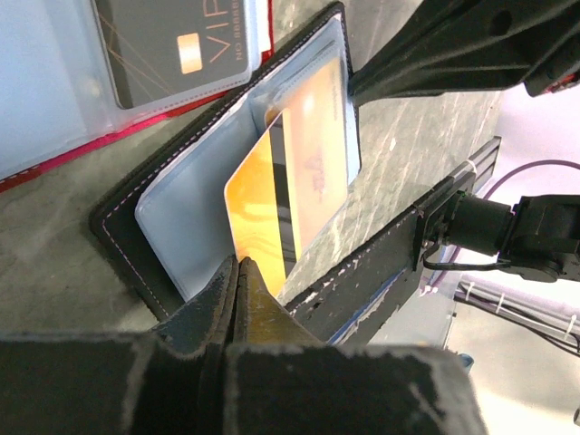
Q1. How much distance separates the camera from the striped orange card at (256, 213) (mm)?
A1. 156 mm

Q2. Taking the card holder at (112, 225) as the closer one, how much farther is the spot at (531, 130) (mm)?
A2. 552 mm

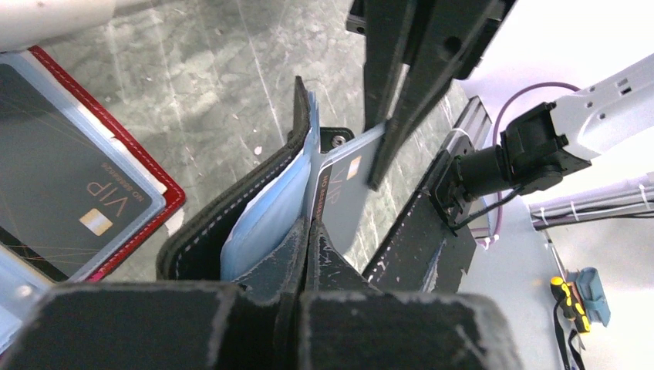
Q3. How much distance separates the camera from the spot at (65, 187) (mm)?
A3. 148 mm

